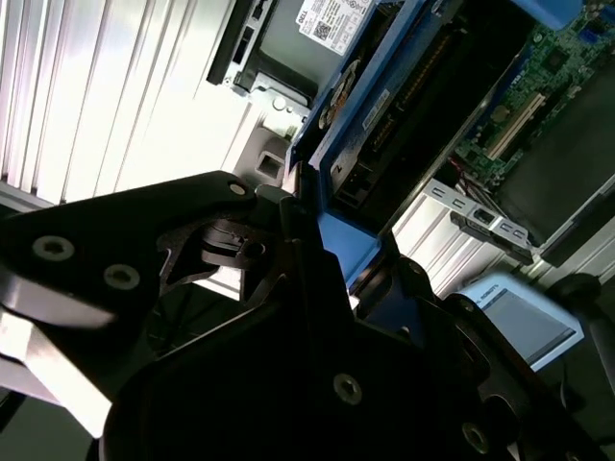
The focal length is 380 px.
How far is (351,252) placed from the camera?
0.133 meters

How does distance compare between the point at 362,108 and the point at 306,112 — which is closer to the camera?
the point at 362,108

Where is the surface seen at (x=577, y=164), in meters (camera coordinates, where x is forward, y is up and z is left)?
(0.368, 0.063, -0.265)

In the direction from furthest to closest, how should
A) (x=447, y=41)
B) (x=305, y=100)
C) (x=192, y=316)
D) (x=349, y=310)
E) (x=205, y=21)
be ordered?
(x=192, y=316) > (x=205, y=21) > (x=305, y=100) > (x=447, y=41) > (x=349, y=310)

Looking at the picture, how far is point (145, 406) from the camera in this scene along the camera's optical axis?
0.057m

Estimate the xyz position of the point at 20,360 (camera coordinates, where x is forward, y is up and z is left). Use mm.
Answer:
(76, -27, 58)

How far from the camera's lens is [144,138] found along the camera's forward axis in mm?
484

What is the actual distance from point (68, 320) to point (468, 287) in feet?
1.876

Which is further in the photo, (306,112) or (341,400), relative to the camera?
(306,112)

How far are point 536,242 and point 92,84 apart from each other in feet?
1.711

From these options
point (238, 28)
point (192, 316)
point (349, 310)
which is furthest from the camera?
point (192, 316)

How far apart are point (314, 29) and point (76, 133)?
0.365m

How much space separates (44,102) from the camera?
0.463 metres

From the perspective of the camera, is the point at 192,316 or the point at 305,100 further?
the point at 192,316

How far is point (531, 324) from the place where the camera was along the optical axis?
1.944 ft

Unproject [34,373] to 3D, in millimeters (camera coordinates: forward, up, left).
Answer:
(70, -27, 51)

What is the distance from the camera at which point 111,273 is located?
6.9 centimetres

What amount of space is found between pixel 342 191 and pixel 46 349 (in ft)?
0.318

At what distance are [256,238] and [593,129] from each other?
411 millimetres

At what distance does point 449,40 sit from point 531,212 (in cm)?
35.1

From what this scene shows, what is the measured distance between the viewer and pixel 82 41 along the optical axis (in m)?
0.428

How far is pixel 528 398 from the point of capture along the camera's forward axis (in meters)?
0.097

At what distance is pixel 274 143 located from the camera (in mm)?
470
